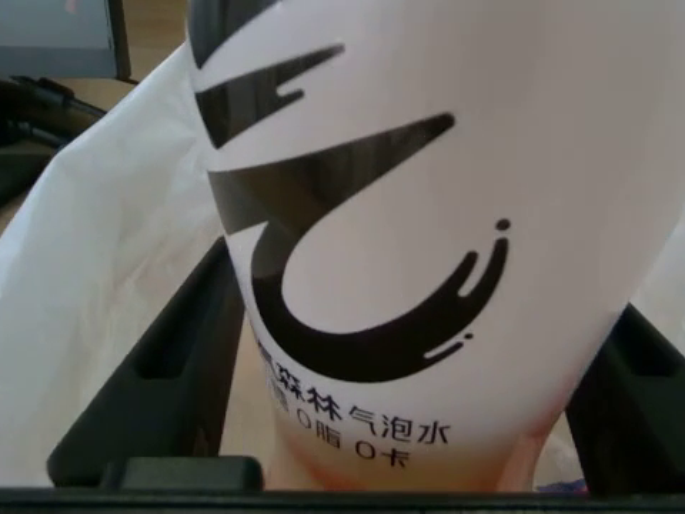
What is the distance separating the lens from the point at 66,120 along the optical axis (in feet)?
1.40

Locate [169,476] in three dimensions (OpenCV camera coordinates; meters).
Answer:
(-0.022, 0.028, 0.059)

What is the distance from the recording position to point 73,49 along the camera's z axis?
0.860 feet

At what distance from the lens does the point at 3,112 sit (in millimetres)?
433

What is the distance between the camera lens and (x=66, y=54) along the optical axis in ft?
0.86

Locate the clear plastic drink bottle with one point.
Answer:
(473, 214)

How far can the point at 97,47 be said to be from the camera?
0.26 meters

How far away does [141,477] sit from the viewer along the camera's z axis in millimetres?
60

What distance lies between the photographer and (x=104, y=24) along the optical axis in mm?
257

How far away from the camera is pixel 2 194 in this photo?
1.158 ft
